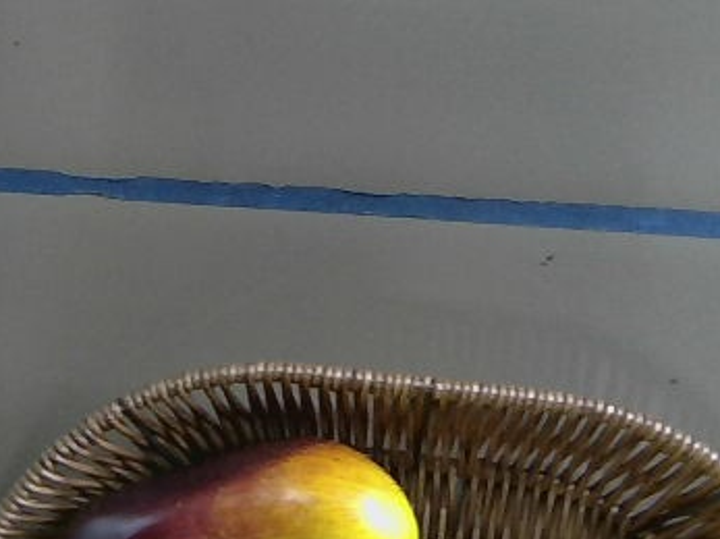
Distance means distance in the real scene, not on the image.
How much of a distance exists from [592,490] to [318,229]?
0.140 metres

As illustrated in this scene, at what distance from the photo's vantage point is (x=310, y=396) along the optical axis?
13.64 inches

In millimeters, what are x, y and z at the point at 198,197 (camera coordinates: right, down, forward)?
(-65, -29, 383)

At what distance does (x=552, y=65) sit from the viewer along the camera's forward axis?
0.379 m

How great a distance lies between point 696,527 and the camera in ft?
1.169

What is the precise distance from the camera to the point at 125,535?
32.4 centimetres

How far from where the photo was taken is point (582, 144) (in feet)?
1.242

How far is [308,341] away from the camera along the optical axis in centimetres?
38.2

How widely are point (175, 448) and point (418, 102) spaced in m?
0.163

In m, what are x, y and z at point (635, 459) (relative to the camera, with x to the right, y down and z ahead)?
(0.095, 0.065, 0.347)

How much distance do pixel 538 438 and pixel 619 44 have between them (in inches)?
6.11

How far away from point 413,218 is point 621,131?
0.286 feet

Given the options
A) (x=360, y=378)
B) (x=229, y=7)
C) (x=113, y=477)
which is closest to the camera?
(x=360, y=378)

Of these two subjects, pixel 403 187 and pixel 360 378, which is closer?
pixel 360 378

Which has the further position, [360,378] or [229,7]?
[229,7]

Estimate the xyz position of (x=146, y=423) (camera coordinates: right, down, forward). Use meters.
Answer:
(-0.077, 0.055, 0.346)

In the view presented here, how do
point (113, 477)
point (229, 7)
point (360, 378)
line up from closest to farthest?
point (360, 378) < point (113, 477) < point (229, 7)

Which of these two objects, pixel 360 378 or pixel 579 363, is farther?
pixel 579 363

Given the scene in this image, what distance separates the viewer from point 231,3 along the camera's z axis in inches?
15.06

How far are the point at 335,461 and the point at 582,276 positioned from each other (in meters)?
0.121

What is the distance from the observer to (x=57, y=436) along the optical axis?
38.5 centimetres

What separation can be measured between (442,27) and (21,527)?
9.71 inches

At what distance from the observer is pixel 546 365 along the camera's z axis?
37.9cm
